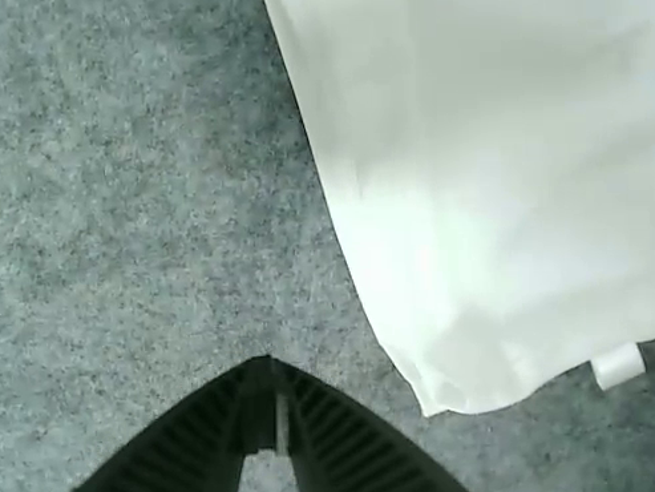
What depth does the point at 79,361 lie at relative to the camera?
190 mm

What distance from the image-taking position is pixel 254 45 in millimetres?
163

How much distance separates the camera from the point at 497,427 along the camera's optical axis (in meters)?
0.20

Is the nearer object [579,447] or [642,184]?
[642,184]

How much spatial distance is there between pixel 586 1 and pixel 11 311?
0.615 feet

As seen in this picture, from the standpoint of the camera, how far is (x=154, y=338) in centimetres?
18.8

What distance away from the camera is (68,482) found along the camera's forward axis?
0.669 ft

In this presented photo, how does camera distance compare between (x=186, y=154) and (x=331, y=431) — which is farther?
(x=186, y=154)

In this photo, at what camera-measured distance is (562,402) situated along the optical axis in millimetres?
198

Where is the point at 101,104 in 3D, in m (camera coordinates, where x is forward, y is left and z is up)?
(0.167, 0.063, 0.039)

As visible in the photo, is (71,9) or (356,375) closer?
(71,9)

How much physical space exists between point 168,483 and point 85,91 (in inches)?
4.61

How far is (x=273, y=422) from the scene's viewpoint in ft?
0.39

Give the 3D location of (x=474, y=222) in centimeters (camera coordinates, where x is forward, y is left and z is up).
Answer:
(17.8, -4.3, 0.7)

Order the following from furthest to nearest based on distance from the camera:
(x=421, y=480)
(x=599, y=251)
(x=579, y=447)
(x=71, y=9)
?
(x=579, y=447)
(x=599, y=251)
(x=71, y=9)
(x=421, y=480)

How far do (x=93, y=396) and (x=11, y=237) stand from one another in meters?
0.06

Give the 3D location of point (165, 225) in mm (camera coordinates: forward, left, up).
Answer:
(177, 48, 6)

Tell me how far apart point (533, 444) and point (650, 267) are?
0.226ft

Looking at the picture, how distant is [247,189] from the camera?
174 millimetres

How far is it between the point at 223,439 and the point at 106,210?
0.10 metres

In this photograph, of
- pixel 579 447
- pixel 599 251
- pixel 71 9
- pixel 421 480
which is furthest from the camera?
pixel 579 447

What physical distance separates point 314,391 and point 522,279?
0.304ft

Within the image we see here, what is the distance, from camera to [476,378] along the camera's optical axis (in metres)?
0.19
